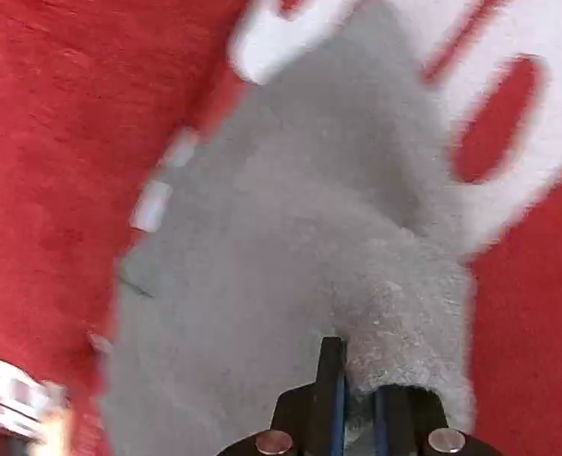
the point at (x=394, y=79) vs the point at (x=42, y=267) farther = point at (x=42, y=267)
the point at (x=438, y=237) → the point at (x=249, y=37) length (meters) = 0.183
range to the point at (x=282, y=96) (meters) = 0.218
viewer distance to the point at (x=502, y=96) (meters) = 0.128
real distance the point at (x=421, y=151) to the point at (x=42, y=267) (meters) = 0.384
